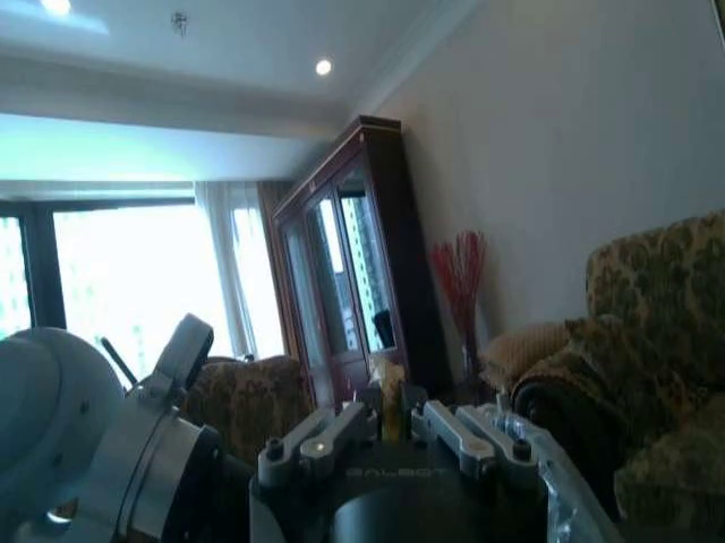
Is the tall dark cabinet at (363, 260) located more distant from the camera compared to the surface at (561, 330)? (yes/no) yes
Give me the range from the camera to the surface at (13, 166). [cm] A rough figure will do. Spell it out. two hundred fifty centimetres
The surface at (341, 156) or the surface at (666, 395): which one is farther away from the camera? the surface at (341, 156)
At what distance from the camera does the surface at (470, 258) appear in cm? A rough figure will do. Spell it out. two hundred fifty-four centimetres
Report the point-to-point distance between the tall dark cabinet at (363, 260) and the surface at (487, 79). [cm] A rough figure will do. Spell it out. one hundred twenty-eight centimetres
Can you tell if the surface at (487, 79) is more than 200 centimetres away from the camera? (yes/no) yes
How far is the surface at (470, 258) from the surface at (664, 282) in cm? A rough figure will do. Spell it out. one hundred sixteen centimetres
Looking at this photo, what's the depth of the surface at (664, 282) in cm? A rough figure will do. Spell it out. one hundred fifty centimetres
